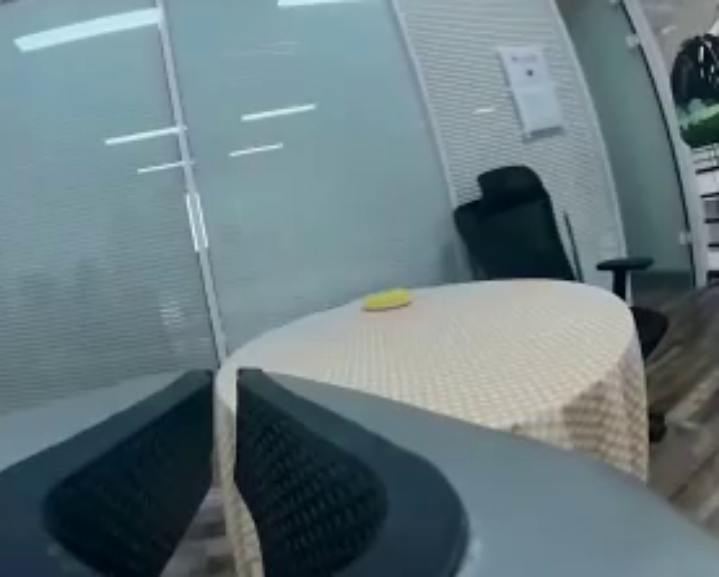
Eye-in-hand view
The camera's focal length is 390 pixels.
Does the gap between the lens and the dark office chair at (528,224) exceed 270 centimeters?
no

How far away from the viewer does the spot at pixel (289,191) sit in cm?
152

What is the distance between the camera and the spot at pixel (55,141) in cm?
114

Taking 290 centimeters as the threshold, is the spot at pixel (330,294) beyond it from the camera?
no

